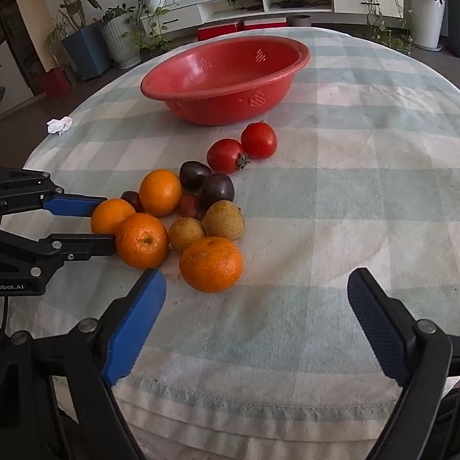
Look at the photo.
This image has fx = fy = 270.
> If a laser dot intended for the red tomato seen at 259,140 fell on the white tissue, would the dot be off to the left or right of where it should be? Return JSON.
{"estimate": "left"}
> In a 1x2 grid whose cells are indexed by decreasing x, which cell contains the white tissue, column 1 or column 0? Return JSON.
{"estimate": "column 1"}
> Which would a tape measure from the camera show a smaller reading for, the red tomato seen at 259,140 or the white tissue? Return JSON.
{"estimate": "the red tomato"}
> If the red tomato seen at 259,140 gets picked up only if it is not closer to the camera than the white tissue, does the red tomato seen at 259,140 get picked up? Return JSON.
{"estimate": "no"}
